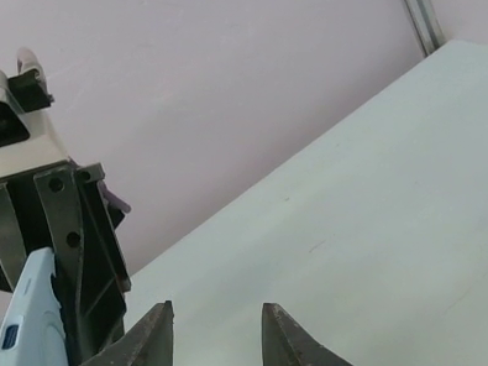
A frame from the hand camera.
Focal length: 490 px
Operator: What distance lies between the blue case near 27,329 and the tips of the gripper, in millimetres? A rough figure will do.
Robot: 94 millimeters
